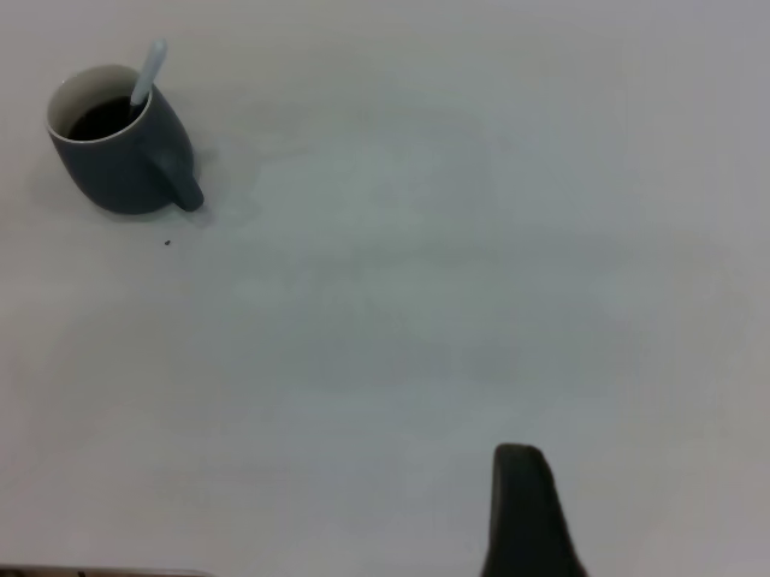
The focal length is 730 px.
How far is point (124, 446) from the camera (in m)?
0.504
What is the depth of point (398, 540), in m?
0.462
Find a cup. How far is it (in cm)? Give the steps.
Pixel: (119, 164)
Opposite edges: (70, 174), (179, 120)
Size in the image = sqrt((179 - 70)**2 + (174 - 120)**2) = 122 px
True size ~ 9.3 cm
Distance from the camera = focal length * true size / size in the image = 730 * 9.3 / 122 = 55.6 cm
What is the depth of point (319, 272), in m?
0.564
